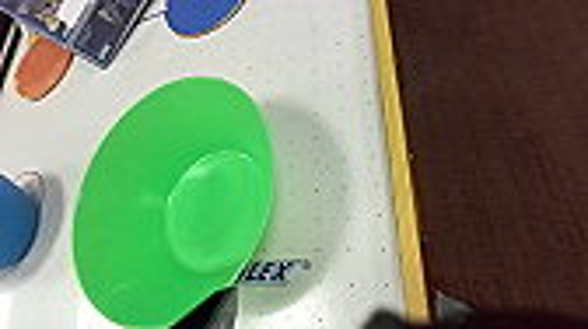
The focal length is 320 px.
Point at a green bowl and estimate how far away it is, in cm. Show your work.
Position in the image: (176, 201)
Opposite edges: (78, 201), (271, 201)
Size in the image = 271 - 78 = 193 px
Physical size ≈ 17.6 cm
Depth = focal length × physical size / size in the image = 320 × 17.6 / 193 = 29.2 cm
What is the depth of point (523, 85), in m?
0.934
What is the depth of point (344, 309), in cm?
22.1
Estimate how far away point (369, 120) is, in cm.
26.3
